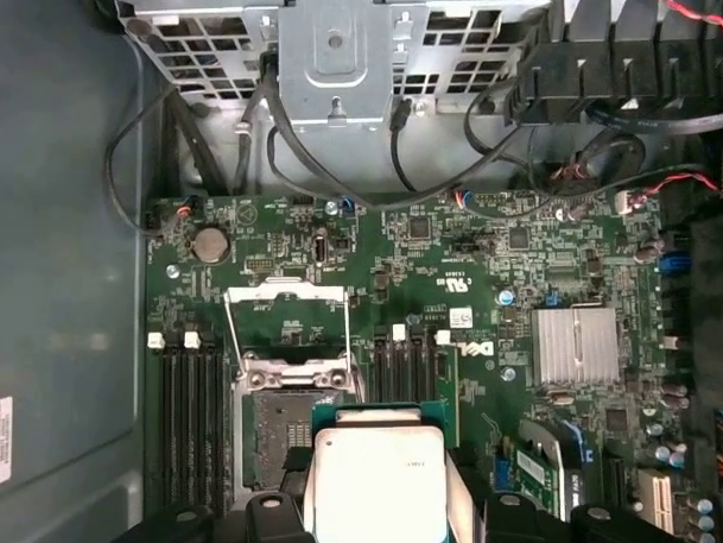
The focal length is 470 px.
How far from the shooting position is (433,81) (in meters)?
0.278

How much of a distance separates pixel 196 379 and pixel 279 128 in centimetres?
14.9

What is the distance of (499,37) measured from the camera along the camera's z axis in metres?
0.234

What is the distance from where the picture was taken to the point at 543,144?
0.922ft

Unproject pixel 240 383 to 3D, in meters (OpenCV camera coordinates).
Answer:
(-0.070, 0.064, 0.268)

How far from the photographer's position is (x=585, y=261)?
277 mm

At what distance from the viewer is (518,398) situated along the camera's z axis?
0.270m

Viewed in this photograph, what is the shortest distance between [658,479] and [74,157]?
33.8 centimetres

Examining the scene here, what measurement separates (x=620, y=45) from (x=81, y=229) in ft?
0.850

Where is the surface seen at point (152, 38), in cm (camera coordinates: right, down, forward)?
(-10.1, -11.2, 22.6)

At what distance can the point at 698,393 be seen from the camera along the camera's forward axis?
0.801ft

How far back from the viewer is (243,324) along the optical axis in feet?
0.898

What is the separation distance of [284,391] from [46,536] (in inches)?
4.86

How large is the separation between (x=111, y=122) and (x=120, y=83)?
1.05 inches

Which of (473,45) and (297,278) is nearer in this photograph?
(473,45)

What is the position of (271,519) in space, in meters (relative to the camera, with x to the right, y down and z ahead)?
(-0.019, 0.053, 0.099)

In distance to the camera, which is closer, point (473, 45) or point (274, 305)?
point (473, 45)

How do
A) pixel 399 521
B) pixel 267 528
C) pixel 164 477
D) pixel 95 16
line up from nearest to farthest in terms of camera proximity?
pixel 267 528 → pixel 399 521 → pixel 95 16 → pixel 164 477

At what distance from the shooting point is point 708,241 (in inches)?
9.46

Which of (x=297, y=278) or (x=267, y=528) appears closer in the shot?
(x=267, y=528)

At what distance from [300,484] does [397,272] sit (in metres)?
0.166

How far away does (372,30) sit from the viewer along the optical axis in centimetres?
20.5

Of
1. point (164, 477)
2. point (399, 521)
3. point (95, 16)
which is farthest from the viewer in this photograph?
point (164, 477)
